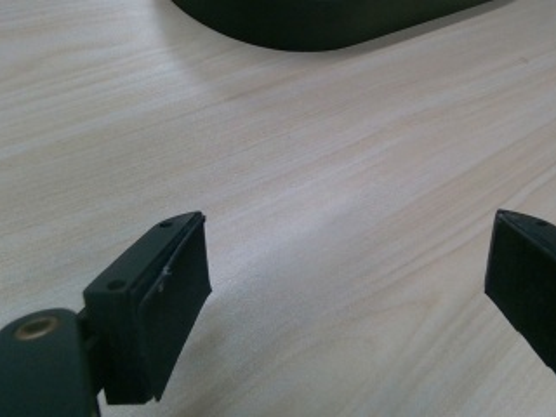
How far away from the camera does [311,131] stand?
17.4 centimetres

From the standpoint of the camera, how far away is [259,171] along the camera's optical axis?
16.1cm

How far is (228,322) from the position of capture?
0.13m

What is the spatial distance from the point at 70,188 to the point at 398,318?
132 mm

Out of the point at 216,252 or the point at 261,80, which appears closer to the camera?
the point at 216,252

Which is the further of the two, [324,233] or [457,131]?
[457,131]

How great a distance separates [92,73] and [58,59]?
0.02m

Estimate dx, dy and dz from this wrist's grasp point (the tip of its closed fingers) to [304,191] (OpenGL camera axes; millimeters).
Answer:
(-8, 15, -47)

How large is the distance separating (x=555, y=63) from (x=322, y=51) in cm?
16.1

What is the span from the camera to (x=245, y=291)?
0.14 meters

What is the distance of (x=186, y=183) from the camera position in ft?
0.50

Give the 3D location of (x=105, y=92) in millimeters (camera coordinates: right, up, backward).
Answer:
(-73, 49, -167)

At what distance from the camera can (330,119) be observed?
0.18 meters

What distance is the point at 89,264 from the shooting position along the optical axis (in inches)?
5.29

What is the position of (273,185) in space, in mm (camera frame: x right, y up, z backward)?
(-1, 10, -159)

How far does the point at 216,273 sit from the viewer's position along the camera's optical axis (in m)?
0.14

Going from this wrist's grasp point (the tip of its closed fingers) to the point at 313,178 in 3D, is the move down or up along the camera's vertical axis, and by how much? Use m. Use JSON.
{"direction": "up", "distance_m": 0.021}

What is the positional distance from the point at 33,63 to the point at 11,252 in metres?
0.09

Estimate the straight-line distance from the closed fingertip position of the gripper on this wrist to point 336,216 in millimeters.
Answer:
44

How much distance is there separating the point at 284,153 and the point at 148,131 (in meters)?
0.06

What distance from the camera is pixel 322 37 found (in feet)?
0.62

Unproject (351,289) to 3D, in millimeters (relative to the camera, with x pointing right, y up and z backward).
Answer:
(29, -31, -143)

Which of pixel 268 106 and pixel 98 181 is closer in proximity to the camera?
pixel 98 181

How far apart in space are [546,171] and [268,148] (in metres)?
0.15

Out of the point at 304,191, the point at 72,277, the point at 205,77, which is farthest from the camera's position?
the point at 205,77

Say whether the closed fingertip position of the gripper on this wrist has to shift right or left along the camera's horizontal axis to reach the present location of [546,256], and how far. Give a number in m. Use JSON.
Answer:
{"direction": "right", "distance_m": 0.033}

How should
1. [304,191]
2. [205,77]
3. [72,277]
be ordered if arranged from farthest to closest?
[205,77], [304,191], [72,277]
